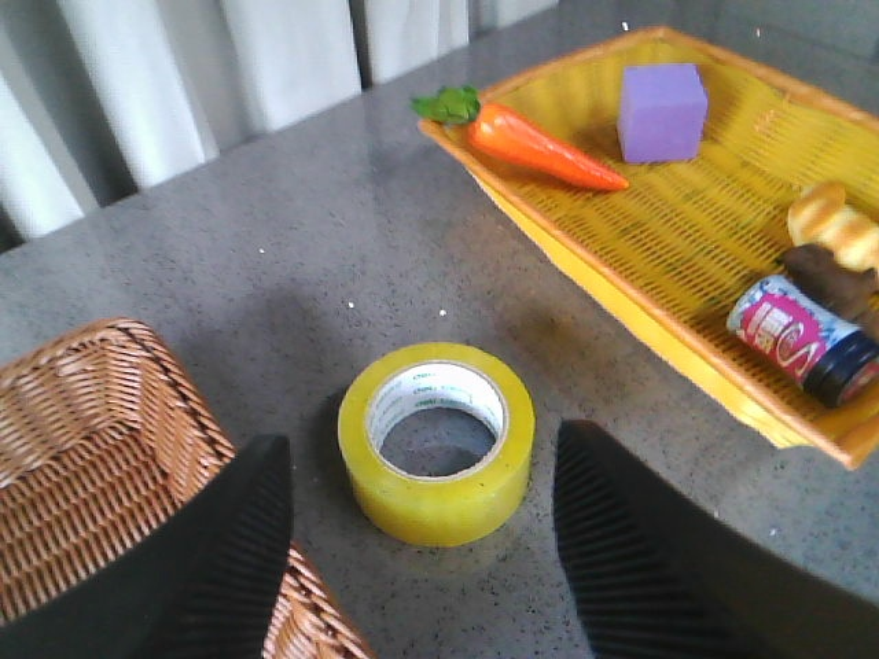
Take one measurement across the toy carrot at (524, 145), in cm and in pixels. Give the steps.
True size ≈ 15.9 cm
Endpoints: (436, 96), (605, 190)
Size in the image = √((605 - 436)² + (190 - 96)²) = 193 px
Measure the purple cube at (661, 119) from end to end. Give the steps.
True size ≈ 8.0 cm
Endpoints: (659, 64), (664, 161)
Size in the image = √((664 - 659)² + (161 - 64)²) = 97 px
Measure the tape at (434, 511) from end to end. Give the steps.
True size ≈ 11.8 cm
Endpoints: (436, 343), (436, 545)
Size in the image = 545 - 343 = 202 px
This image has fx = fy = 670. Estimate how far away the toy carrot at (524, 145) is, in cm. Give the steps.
Distance = focal length × true size / size in the image = 670 × 15.9 / 193 = 55.2 cm
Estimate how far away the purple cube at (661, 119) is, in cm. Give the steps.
Distance = focal length × true size / size in the image = 670 × 8.0 / 97 = 55.3 cm
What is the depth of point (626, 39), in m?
0.608
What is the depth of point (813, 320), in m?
0.407
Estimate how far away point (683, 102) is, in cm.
53.6
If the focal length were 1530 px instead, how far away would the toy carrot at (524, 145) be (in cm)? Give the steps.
Distance = focal length × true size / size in the image = 1530 × 15.9 / 193 = 126.0 cm
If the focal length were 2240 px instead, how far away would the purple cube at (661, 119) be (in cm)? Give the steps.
Distance = focal length × true size / size in the image = 2240 × 8.0 / 97 = 184.7 cm
